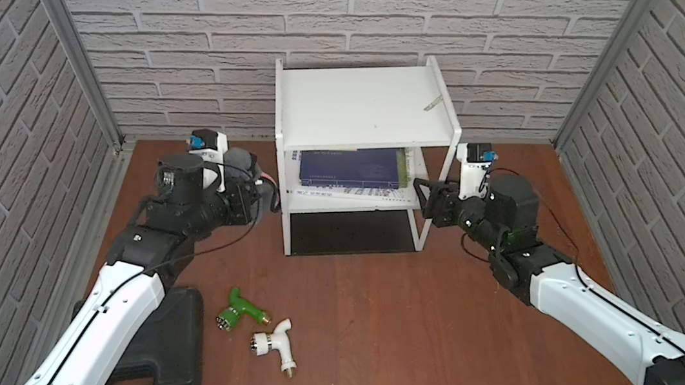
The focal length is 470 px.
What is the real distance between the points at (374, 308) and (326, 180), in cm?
28.4
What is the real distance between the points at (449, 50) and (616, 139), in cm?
42.3
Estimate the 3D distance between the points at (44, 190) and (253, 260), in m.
0.446
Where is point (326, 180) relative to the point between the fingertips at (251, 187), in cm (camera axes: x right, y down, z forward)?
12.8, -1.3, 9.2
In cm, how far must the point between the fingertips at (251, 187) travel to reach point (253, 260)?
26.8
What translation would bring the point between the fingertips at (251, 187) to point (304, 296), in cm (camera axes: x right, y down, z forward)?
8.3, 22.3, 17.1
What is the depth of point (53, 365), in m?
0.436
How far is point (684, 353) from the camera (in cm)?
45.3
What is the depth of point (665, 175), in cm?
89.5
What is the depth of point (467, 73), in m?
1.108
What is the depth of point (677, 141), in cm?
86.9
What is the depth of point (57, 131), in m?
0.990
